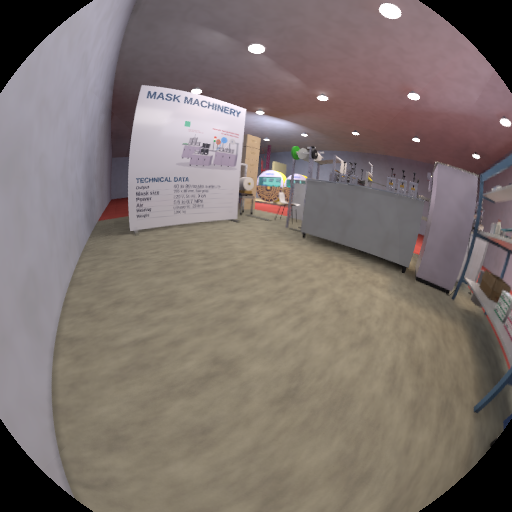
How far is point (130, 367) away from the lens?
0.574 metres

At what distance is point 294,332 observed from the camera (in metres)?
0.946

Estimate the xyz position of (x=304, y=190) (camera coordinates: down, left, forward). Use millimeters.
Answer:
(-1762, -1305, 4584)

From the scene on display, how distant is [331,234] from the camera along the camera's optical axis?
260.4 cm

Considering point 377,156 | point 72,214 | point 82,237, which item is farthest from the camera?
point 377,156

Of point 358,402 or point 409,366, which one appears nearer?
point 358,402

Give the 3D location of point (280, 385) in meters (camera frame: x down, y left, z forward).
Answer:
(0.539, -0.102, 0.624)

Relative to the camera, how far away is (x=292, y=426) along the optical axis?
1.450ft

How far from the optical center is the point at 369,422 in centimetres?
39.9

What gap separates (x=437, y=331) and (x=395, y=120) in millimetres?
7646

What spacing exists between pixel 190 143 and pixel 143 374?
3347 mm

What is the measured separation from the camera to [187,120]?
244.5 centimetres

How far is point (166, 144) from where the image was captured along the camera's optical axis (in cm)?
240.1

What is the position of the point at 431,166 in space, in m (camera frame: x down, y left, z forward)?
(-5.350, -10.491, 6.314)

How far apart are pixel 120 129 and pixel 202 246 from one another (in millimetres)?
10904

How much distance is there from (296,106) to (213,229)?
644.8cm

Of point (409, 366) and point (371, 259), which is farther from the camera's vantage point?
point (371, 259)

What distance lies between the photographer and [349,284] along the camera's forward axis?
60.28 inches

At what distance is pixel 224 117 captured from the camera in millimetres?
2869

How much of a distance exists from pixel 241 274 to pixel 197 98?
3.288 m

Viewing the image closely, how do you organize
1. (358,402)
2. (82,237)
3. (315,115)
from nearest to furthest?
(358,402) → (82,237) → (315,115)

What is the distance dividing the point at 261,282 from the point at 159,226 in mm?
2319

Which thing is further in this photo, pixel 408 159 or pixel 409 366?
pixel 408 159
